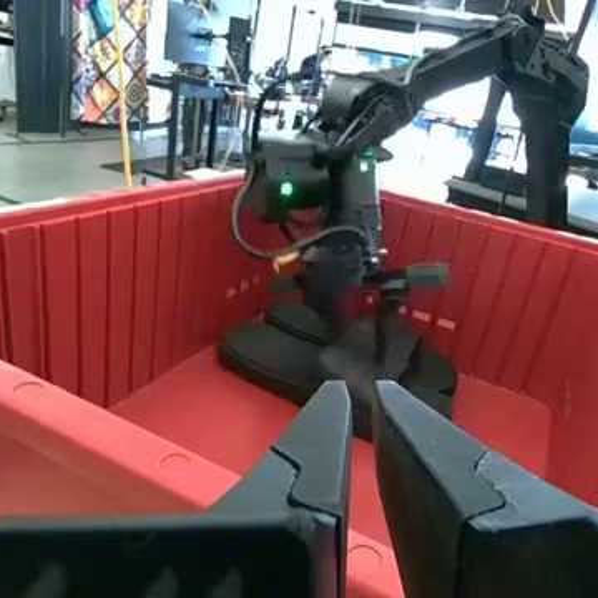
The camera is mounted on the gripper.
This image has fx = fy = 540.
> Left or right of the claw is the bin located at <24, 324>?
left
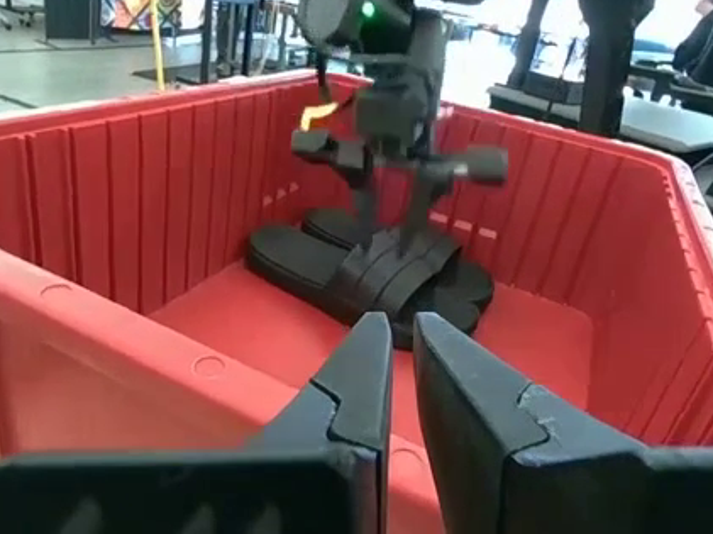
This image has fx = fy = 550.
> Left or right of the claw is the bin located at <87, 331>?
left
